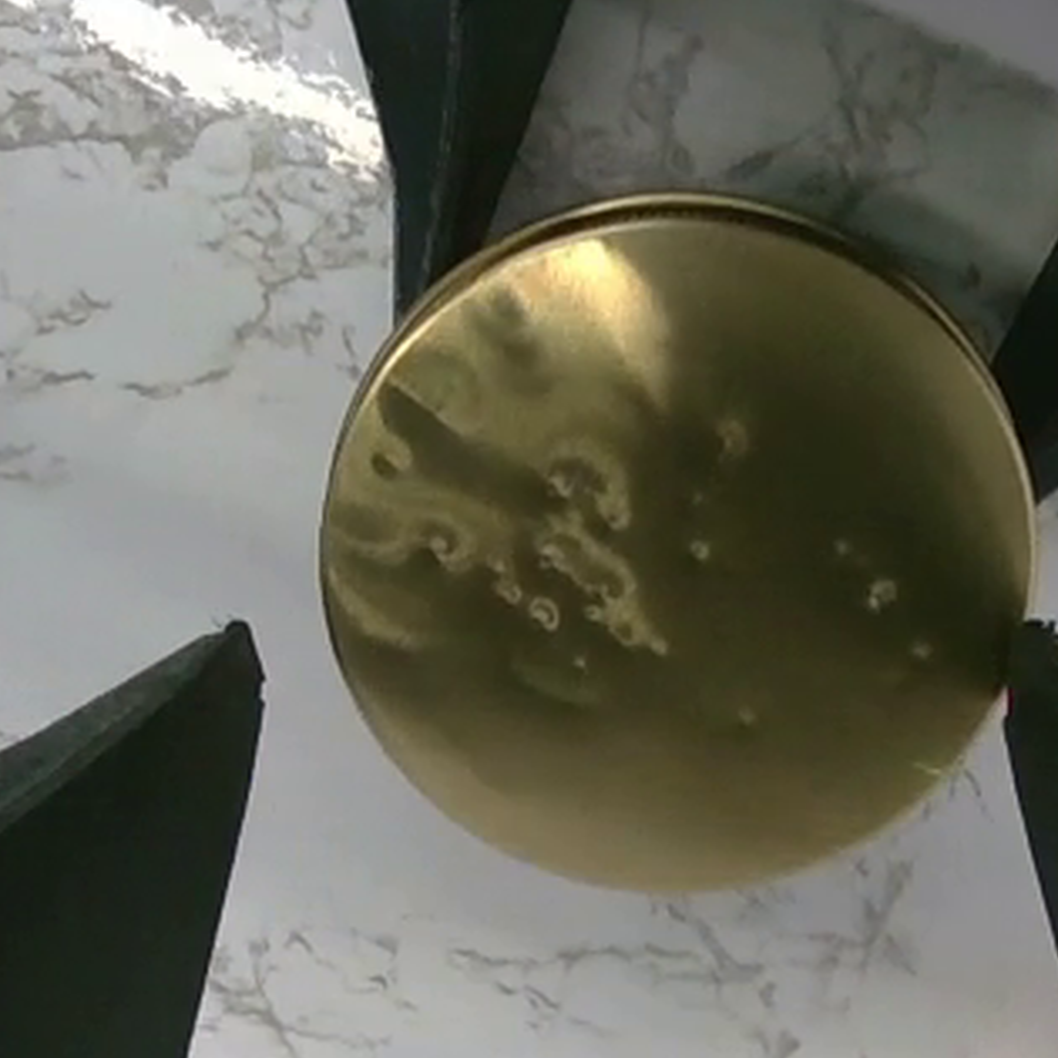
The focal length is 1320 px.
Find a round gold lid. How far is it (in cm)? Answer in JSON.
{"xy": [676, 508], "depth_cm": 14.7}
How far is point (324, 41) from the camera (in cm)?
19.4
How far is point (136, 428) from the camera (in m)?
0.211
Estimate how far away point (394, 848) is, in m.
0.237
